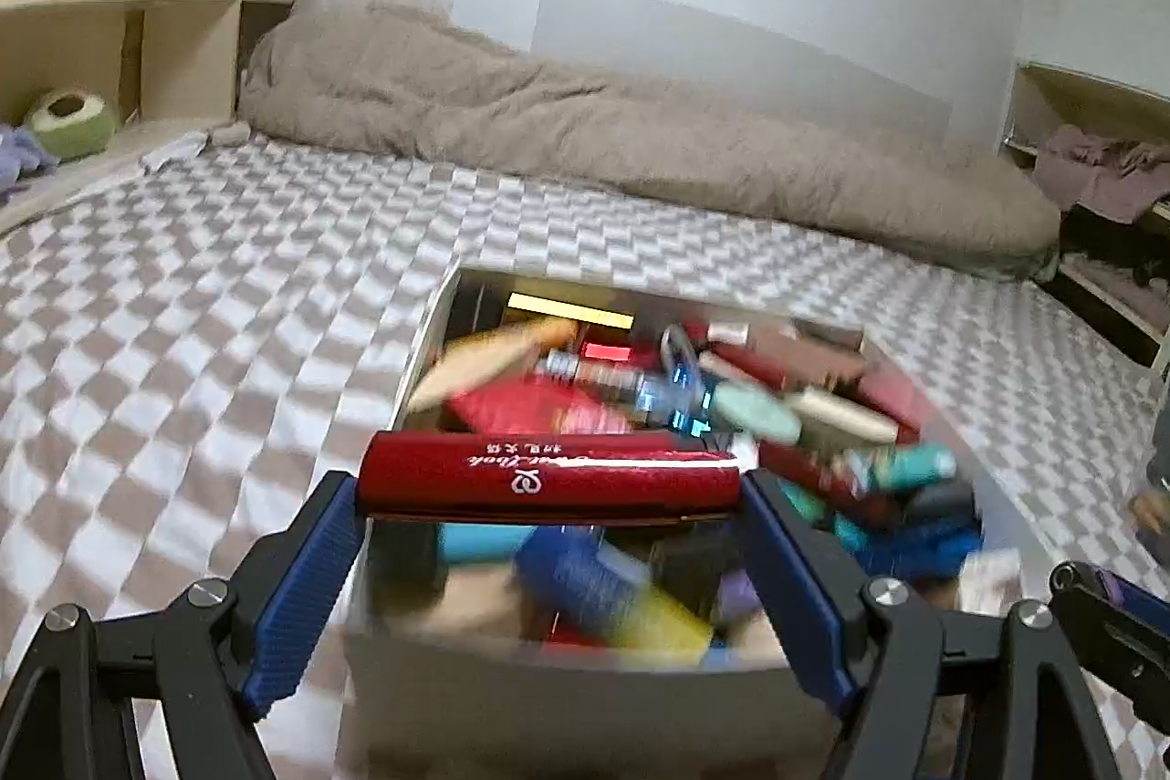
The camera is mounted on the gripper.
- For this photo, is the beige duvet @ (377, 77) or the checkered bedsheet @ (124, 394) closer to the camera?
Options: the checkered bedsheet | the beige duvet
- the checkered bedsheet
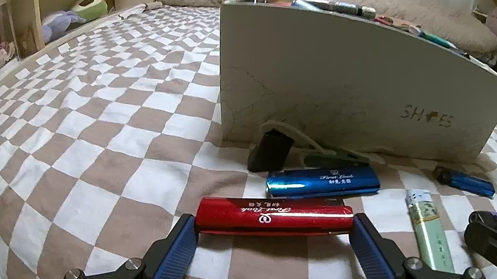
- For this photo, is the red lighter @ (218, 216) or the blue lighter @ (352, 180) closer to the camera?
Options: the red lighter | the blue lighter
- the red lighter
